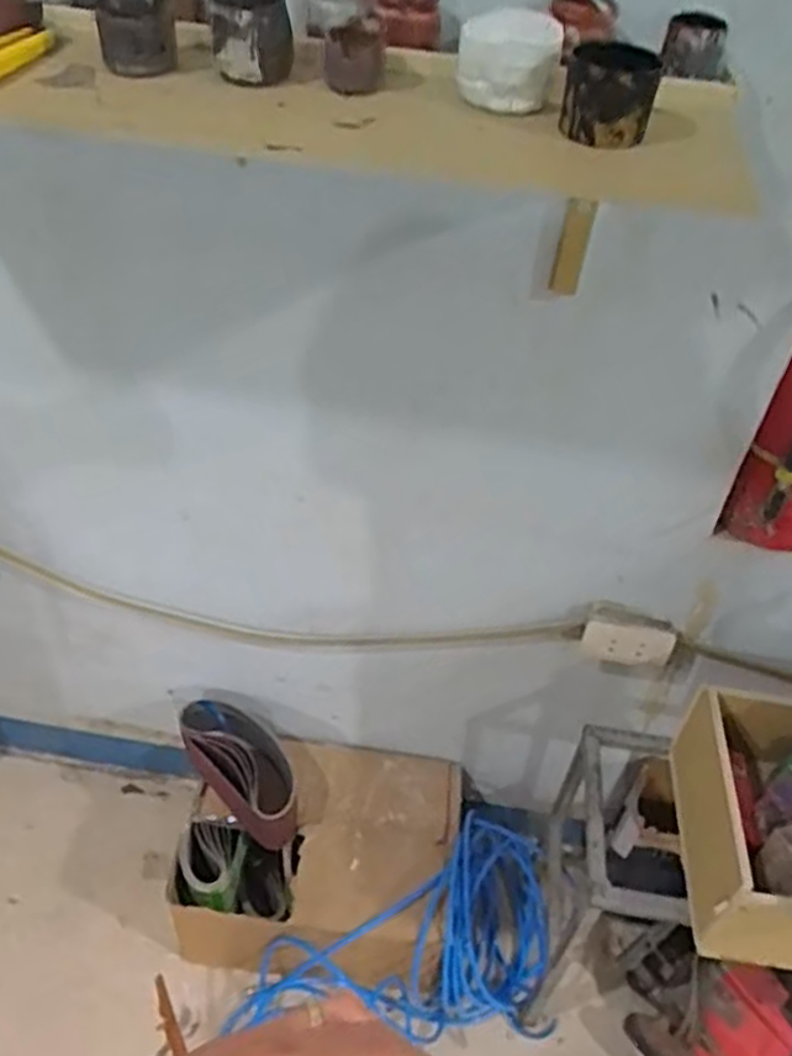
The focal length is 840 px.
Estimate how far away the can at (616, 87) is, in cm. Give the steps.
Edge pixels: (612, 40), (612, 148)
Actual span ≈ 7.9 cm
Apparent span = 148 − 40 = 108 px
Distance = focal length × actual span ÷ apparent span = 840 × 7.9 ÷ 108 = 61.4 cm
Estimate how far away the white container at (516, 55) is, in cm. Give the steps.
Edge pixels: (456, 61), (560, 61)
Actual span ≈ 7.8 cm
Apparent span = 560 − 456 = 104 px
Distance = focal length × actual span ÷ apparent span = 840 × 7.8 ÷ 104 = 63.0 cm
